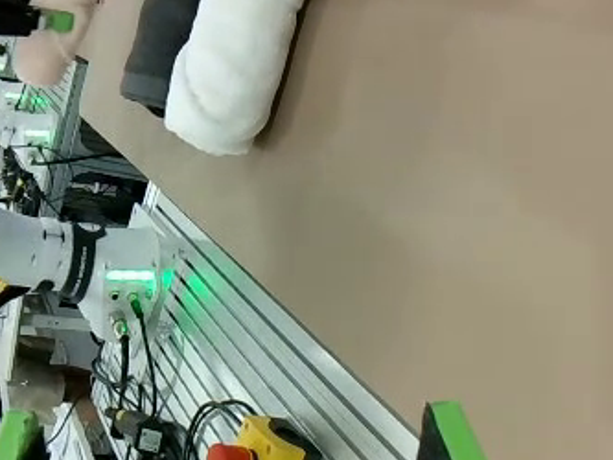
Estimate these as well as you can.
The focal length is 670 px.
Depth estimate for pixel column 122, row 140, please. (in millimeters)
Maybe 872 millimeters.
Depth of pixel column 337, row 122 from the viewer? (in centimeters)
It's about 47.5 centimeters away.
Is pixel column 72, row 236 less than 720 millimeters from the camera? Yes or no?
no
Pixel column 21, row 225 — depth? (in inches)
It's roughly 37.3 inches from the lens.
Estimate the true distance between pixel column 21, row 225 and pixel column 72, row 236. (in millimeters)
They're about 87 millimeters apart.
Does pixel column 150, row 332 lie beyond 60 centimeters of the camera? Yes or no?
yes
